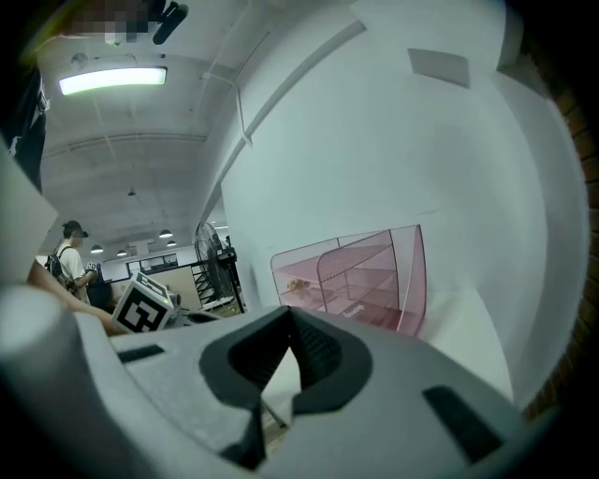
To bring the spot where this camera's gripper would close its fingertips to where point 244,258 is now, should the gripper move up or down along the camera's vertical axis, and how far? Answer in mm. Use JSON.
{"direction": "down", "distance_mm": 176}

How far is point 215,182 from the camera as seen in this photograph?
184.6 centimetres

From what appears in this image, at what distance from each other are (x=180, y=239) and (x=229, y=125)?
549.4 centimetres

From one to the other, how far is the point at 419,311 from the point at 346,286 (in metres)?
0.264

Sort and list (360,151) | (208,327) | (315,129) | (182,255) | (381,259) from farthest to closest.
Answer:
(182,255)
(315,129)
(360,151)
(381,259)
(208,327)

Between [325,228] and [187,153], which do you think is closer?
[325,228]

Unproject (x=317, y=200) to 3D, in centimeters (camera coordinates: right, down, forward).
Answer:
(11.9, -20.7, 73.7)

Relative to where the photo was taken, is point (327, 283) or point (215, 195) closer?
point (327, 283)

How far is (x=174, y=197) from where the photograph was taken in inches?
133.85

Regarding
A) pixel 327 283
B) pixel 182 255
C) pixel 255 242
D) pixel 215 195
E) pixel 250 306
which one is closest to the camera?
pixel 327 283

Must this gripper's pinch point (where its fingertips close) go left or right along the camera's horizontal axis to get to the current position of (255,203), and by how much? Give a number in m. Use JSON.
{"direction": "left", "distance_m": 0.355}

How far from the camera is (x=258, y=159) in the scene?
1075 millimetres

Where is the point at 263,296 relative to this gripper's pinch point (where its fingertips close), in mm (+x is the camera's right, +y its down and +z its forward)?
(-332, 550, 1312)

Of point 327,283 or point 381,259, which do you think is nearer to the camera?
point 327,283

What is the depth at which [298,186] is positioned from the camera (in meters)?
0.819

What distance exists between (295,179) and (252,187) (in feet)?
1.859

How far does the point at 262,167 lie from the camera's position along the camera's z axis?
1.054 meters

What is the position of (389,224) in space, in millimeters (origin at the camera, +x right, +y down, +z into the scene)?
(375, -57, 501)

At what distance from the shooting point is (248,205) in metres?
1.317

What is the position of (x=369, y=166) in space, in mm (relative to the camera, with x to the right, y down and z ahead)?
(306, -301, 512)

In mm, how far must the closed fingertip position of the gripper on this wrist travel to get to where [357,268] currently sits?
233

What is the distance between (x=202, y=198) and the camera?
8.703 feet

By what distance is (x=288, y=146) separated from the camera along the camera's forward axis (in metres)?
0.812

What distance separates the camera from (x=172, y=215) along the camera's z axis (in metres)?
3.870

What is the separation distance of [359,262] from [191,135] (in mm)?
3257

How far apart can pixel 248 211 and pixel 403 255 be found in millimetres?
1293

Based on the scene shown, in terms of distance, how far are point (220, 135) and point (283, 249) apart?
189.0cm
